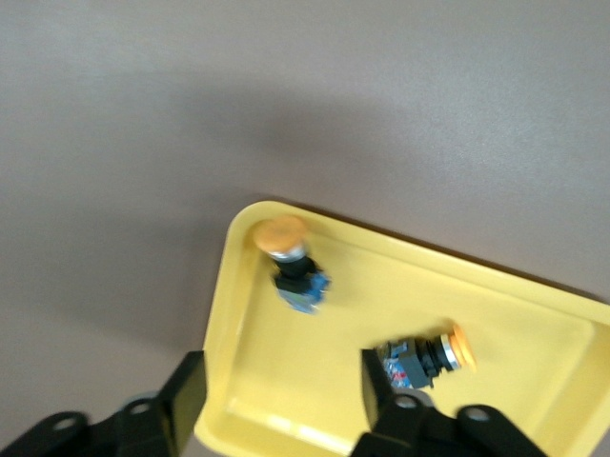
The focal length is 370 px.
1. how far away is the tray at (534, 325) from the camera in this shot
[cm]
30
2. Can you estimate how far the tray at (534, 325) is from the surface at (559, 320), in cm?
2
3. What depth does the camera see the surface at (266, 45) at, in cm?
28
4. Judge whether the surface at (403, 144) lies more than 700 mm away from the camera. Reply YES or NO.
NO
